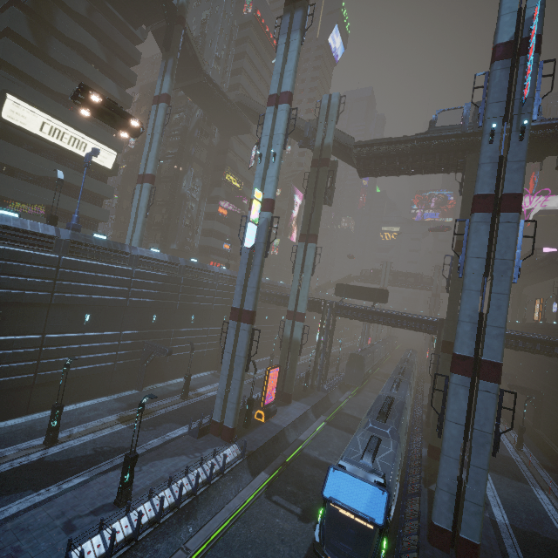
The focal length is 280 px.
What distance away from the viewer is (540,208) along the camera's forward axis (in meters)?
79.5

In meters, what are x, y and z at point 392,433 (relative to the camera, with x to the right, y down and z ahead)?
(7.51, 10.22, 18.42)

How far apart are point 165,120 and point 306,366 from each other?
41.5 metres

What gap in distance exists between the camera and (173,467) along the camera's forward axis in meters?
17.5

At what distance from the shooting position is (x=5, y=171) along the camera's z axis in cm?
2728

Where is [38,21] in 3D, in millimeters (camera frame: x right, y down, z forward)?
(-23958, -25698, 27828)

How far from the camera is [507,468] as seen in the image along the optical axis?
24.6 m

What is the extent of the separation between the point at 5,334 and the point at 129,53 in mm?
35610

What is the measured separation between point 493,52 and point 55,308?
33809mm

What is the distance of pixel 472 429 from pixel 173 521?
16146 millimetres

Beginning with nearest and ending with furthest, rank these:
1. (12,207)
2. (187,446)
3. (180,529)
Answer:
(180,529)
(187,446)
(12,207)

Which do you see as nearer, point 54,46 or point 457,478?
point 457,478

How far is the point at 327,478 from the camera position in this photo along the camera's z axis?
40.3 ft

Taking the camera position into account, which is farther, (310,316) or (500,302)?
(310,316)

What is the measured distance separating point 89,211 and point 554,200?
110372mm

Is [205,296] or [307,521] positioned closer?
[307,521]

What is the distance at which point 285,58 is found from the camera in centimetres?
2383

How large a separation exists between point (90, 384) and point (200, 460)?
13.9m

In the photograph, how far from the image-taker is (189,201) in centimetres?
4550

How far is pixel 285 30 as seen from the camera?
77.4 feet

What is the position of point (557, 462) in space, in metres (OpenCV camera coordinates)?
(27.41, 18.06, 27.45)

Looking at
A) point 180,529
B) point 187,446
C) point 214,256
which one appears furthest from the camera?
point 214,256

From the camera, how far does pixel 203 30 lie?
47.6 meters
